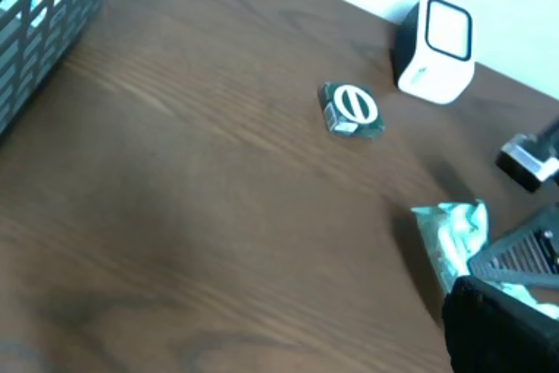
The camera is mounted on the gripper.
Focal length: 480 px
Left or right: which way must the jaws travel to line up with the crinkled turquoise plastic packet?
right
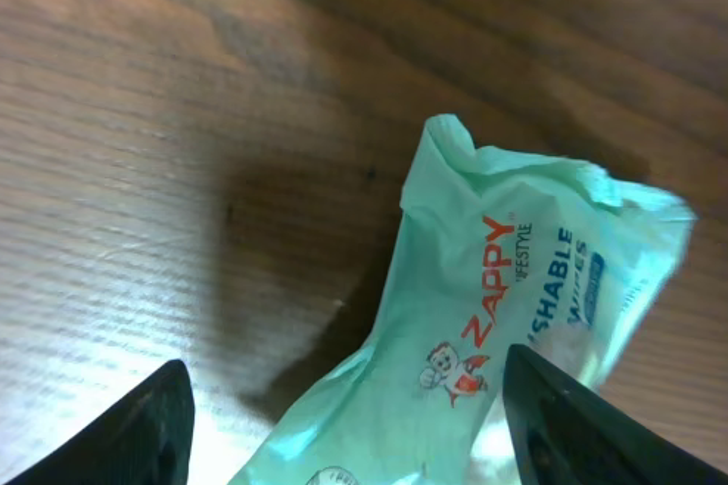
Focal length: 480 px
Left or right: which way must the jaws travel to line up with the crinkled turquoise plastic packet?
right
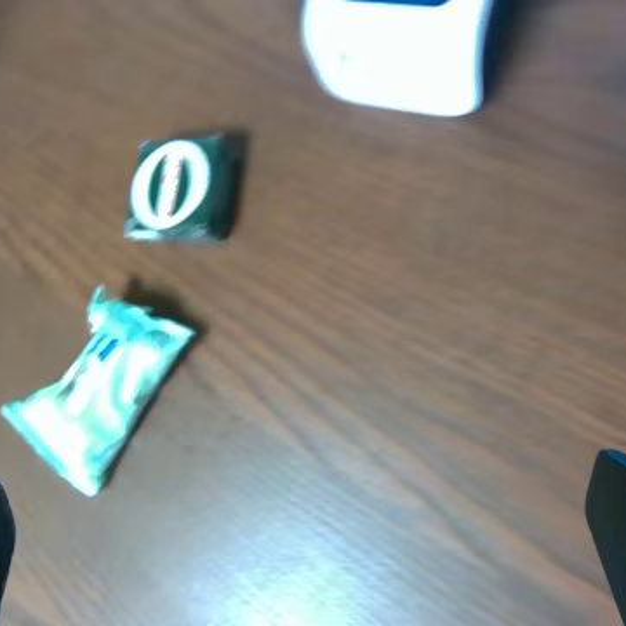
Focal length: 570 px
Left or right: which way must the jaws travel to line up with the crinkled turquoise plastic packet?
left
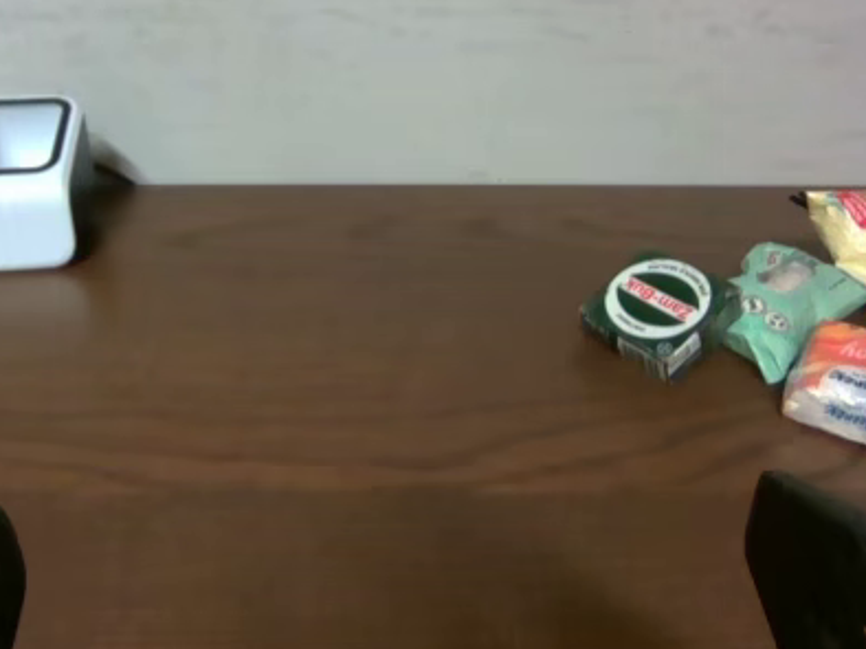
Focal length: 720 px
Left or right: which way must the jaws travel to line up with the crinkled turquoise plastic packet at column 798, row 291?
right
